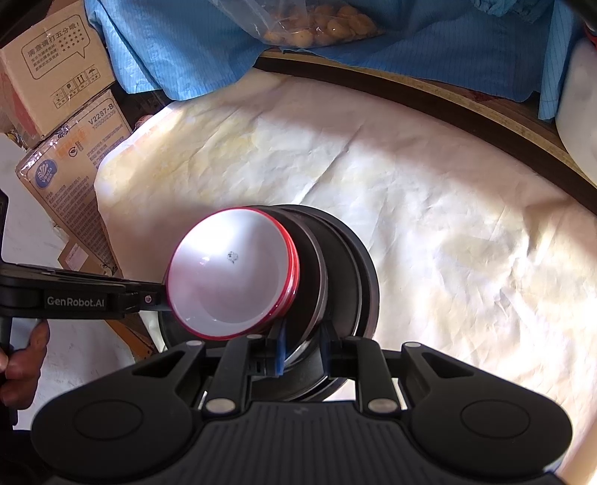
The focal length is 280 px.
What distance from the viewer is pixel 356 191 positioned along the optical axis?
0.826 feet

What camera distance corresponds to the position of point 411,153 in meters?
0.251

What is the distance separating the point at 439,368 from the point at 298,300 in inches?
3.21

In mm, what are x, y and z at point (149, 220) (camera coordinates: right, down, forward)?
(-203, -50, 325)

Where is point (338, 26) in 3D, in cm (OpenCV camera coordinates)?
(4.3, -28.1, 24.5)

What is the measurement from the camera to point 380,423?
50 millimetres

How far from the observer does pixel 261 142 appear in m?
0.324

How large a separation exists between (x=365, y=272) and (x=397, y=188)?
103mm

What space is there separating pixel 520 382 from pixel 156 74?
573 millimetres

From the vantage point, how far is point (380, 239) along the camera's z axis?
225 millimetres

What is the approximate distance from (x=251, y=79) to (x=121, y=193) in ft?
0.934

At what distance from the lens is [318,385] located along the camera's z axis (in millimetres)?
145

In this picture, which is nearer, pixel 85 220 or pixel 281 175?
pixel 281 175

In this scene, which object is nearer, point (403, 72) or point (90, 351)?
point (403, 72)

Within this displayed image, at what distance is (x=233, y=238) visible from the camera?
0.169 metres

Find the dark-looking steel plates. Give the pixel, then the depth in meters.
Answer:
(346, 269), 0.184 meters

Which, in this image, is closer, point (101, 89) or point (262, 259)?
point (262, 259)

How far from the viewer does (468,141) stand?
0.749 feet
